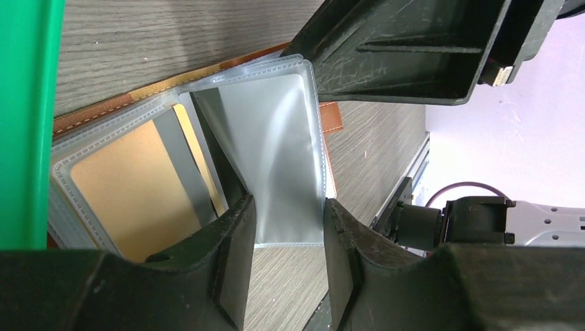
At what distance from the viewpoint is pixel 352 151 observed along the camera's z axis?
0.308m

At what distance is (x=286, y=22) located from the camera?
194mm

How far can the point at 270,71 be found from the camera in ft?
0.398

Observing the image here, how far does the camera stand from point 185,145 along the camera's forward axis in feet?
0.401

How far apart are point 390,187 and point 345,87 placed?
339 millimetres

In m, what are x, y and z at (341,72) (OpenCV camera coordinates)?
(0.021, -0.041, 0.129)

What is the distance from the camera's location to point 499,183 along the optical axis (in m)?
0.639

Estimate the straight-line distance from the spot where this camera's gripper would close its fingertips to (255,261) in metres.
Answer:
0.062

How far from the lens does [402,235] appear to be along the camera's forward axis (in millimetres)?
418

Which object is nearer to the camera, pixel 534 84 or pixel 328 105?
pixel 328 105

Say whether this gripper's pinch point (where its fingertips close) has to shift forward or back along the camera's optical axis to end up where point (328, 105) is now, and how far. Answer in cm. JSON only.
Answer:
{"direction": "forward", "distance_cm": 2.9}

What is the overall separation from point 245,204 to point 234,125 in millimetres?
35

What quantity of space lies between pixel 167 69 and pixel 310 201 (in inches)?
3.40

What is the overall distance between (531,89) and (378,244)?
2.107ft

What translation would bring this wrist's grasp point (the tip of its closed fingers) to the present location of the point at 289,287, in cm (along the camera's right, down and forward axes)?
(0.0, 7.4, 7.8)

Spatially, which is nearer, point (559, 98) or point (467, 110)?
point (559, 98)

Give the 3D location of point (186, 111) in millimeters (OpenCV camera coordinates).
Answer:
(-44, -23, 123)

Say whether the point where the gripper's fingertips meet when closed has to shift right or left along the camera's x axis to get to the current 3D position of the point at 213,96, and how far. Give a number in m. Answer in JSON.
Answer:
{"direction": "left", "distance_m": 0.031}

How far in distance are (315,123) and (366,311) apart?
0.266 ft

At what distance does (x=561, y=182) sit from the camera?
57.8cm

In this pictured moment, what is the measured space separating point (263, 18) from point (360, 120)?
0.173 metres

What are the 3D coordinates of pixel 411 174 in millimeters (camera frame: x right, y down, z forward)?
(221, 14, 552)

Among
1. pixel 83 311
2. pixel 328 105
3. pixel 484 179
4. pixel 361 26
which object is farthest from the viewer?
pixel 484 179

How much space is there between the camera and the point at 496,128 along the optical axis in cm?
59.9

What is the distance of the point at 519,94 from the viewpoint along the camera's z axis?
0.557 metres

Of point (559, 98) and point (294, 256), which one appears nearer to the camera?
point (294, 256)

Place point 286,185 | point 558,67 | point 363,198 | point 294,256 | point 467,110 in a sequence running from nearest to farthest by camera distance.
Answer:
point 286,185 < point 294,256 < point 363,198 < point 558,67 < point 467,110
